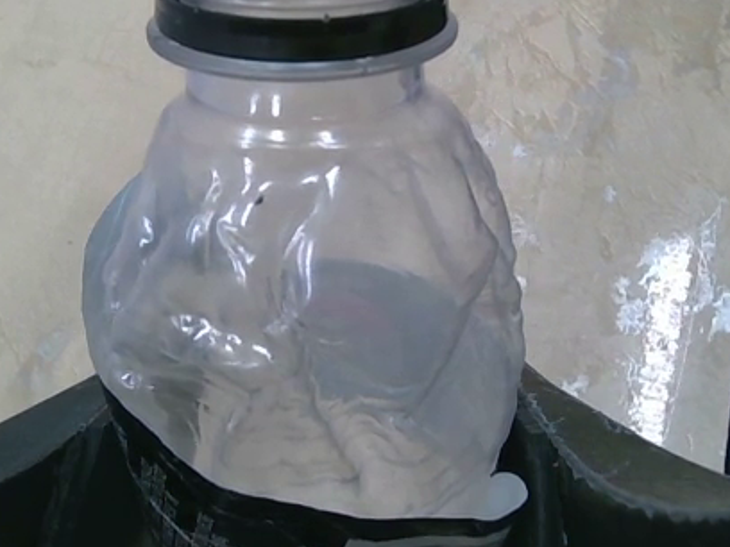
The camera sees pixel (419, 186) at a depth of 72 mm.
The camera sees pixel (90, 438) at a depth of 88 mm.
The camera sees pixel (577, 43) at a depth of 396 mm.
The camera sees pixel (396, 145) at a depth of 71 mm.
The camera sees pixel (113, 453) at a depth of 93 mm.
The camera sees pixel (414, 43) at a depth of 67 mm.
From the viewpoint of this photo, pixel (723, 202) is 355 mm away.
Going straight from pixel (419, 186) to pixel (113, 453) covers 55 mm.
